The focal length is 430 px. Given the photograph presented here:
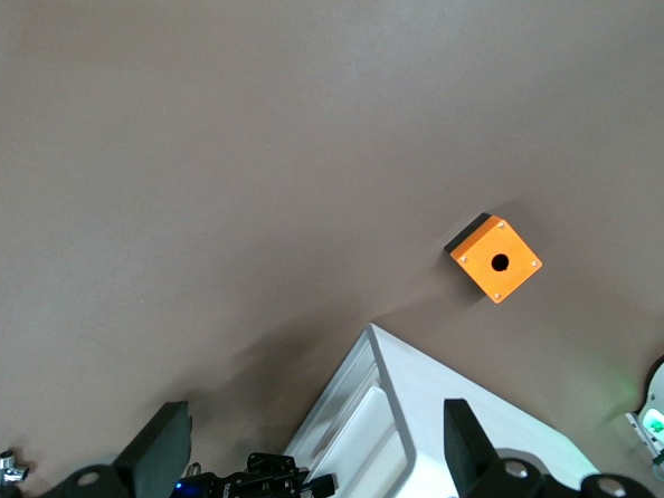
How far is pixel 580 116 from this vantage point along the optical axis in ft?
1.714

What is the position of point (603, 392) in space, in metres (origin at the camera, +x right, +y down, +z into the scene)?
(0.396, 0.210, 0.614)

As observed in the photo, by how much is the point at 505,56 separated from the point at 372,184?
0.715 feet

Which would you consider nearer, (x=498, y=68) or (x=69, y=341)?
(x=498, y=68)

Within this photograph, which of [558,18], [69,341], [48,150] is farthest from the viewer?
[69,341]

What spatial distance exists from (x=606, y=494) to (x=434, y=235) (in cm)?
47.6

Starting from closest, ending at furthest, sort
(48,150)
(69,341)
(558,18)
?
(558,18)
(48,150)
(69,341)

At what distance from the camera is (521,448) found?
0.459 m

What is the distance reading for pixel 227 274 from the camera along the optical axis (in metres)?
0.567

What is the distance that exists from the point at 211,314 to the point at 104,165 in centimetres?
22.7

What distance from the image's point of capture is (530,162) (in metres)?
0.535

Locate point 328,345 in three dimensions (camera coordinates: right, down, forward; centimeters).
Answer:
(-0.5, 13.2, 59.2)

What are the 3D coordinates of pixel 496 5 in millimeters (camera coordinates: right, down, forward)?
(191, -283, 492)

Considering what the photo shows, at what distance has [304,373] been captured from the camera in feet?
1.973

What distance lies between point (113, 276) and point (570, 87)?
2.037 feet

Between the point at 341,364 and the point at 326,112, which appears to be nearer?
the point at 326,112

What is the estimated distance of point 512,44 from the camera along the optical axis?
50.2 cm

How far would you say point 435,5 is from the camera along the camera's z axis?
492 mm

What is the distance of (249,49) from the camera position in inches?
19.78

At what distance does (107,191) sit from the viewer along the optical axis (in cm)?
54.0

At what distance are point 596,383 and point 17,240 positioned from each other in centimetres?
81.1

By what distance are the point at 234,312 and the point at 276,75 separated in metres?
0.304

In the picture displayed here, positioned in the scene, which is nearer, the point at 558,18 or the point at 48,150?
the point at 558,18
